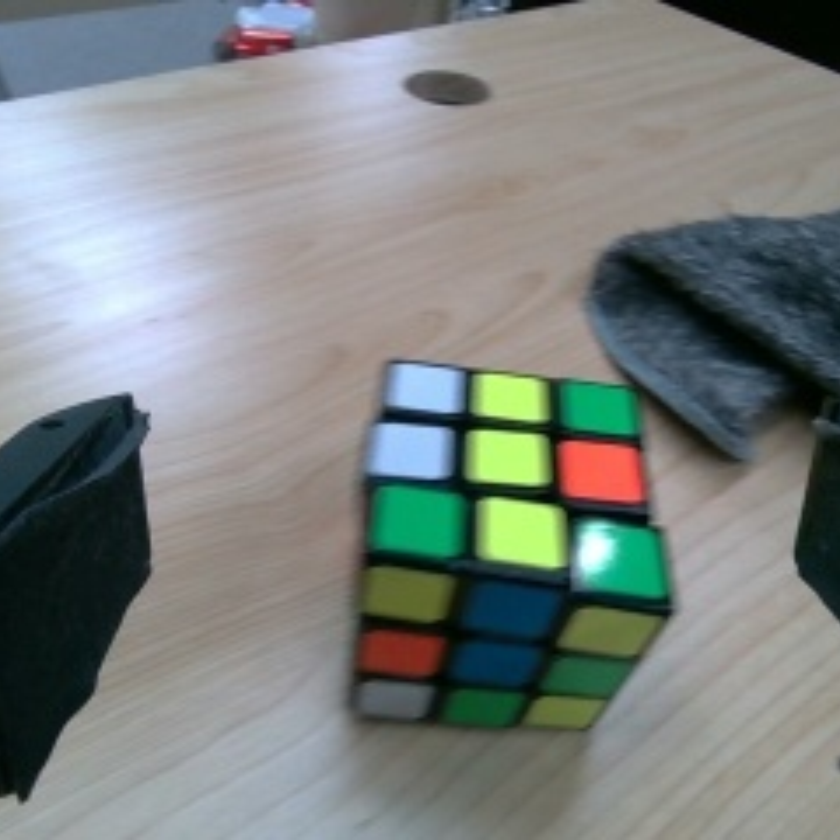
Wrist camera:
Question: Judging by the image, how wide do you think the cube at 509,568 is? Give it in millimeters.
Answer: 53 mm

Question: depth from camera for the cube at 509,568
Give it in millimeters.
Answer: 129 mm

